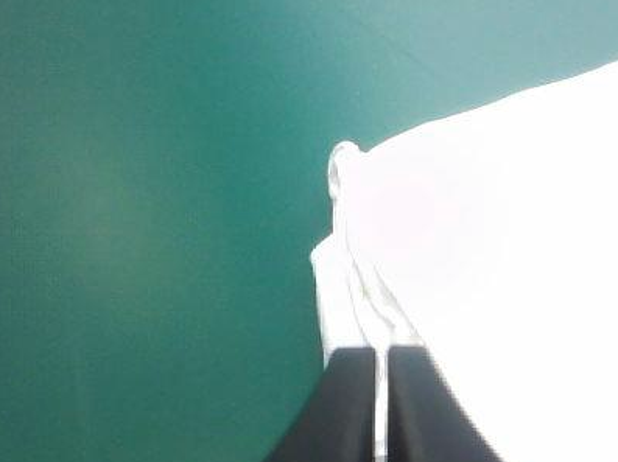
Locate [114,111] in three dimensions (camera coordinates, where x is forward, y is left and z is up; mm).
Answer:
(460, 113, 70)

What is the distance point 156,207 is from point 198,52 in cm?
9.6

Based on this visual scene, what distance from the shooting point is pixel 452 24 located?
1.364 ft

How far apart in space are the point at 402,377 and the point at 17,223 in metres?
0.396

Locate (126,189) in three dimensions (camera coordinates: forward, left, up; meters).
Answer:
(0.443, 0.101, 0.024)

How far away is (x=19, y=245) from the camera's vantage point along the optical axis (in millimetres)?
453

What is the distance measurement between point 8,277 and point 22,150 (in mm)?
76

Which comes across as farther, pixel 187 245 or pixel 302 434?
pixel 187 245

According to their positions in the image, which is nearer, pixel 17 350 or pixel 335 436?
pixel 335 436

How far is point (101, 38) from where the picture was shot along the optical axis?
0.477m

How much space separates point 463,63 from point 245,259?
15.8 centimetres

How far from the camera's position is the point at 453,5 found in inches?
16.47

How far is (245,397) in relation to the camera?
0.393 meters

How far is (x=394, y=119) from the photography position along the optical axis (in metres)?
0.410

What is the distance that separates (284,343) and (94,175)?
5.98 inches

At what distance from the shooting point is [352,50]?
0.428 meters

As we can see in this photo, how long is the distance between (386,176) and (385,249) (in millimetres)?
40

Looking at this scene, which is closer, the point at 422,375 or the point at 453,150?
the point at 422,375

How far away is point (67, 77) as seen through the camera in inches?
18.75

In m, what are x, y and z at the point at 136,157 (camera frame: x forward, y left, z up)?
(0.447, 0.097, 0.042)

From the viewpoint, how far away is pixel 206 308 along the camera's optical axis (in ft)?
1.349
